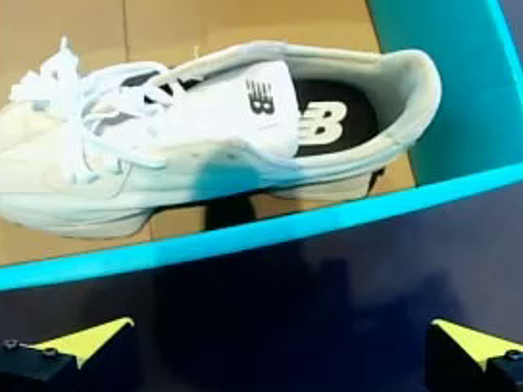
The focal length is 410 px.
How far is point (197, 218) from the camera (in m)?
0.285
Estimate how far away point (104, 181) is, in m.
0.194
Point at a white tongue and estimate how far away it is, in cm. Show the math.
Position in the image: (247, 102)
Opposite edges: (175, 102), (296, 110)
Span in pixels = √((296 - 175)² + (110 - 102)²) = 121 px
Actual span ≈ 6.1 cm
Depth = focal length × actual span / span in pixels = 410 × 6.1 / 121 = 20.7 cm
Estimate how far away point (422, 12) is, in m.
0.267
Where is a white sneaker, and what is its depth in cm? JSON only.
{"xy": [100, 148], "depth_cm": 18.2}
